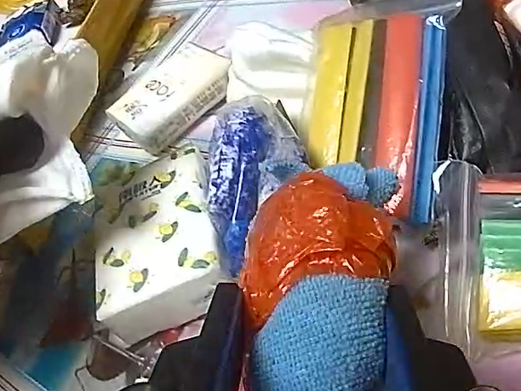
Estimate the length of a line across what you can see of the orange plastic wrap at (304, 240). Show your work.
Physical span ≈ 3.4 cm
Endpoints: (245, 265), (380, 210)
Span in pixels = √((380 − 245)² + (265 − 210)²) = 146 px
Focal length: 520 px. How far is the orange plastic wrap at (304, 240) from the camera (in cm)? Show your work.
Depth = focal length × physical span / span in pixels = 520 × 3.4 / 146 = 12.1 cm
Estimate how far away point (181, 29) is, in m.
0.365
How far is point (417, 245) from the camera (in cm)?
18.5
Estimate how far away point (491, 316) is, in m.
0.145
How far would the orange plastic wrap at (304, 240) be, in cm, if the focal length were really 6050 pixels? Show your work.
Depth = focal length × physical span / span in pixels = 6050 × 3.4 / 146 = 140.9 cm
